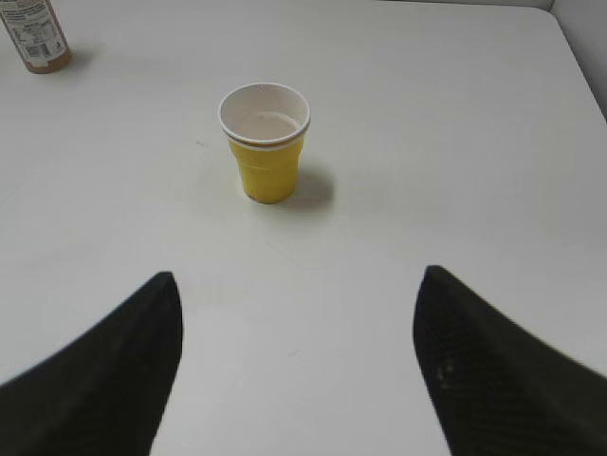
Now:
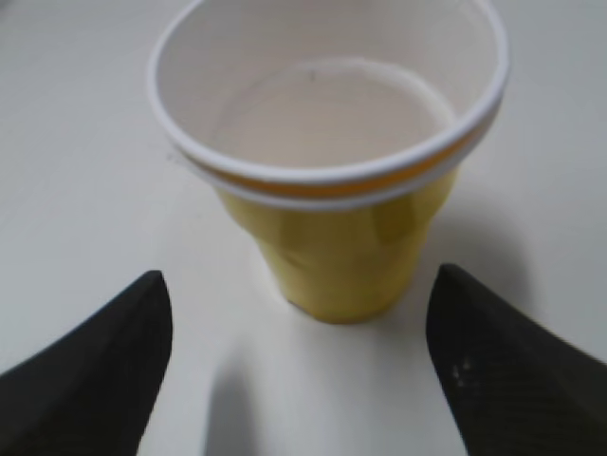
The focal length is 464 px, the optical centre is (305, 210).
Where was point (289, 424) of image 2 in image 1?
[248, 231]
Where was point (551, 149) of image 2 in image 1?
[353, 149]
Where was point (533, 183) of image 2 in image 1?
[344, 161]
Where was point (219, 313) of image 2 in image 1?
[223, 201]
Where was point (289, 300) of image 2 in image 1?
[249, 196]
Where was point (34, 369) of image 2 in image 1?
on the gripper
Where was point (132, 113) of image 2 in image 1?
[177, 124]
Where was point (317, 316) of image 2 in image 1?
[259, 201]
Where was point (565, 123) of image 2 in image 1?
[361, 140]
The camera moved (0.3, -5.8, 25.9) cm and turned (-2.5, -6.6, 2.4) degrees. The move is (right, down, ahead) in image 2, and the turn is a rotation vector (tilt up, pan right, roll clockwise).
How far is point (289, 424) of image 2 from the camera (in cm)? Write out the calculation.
In image 1: (248, 231)
Lens distortion: small
Corrected for the turn = (248, 231) rotated by (2.5, 6.6, -2.4) degrees = (302, 212)
Shift in y = 212 - 424 = -212 px
Pixels from centre = 212 - 210 = 2 px
Depth = (focal length × move down - pixels from centre × move ahead) / shift = (464 × (-5.8) - 2 × 25.9) / (-212) = (-2691.2 - 51.8) / (-212) = -2743 / (-212) = 12.9 cm
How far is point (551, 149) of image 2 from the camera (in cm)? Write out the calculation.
In image 1: (353, 149)
Lens distortion: small
Corrected for the turn = (353, 149) rotated by (2.5, 6.6, -2.4) degrees = (405, 124)
Shift in x = 405 - 551 = -146 px
Pixels from centre = 405 - 305 = 100 px
Depth = (focal length × move right - pixels from centre × move ahead) / shift = (464 × 0.3 - 100 × 25.9) / (-146) = (139.2 - 2590) / (-146) = -2450.8 / (-146) = 16.8 cm
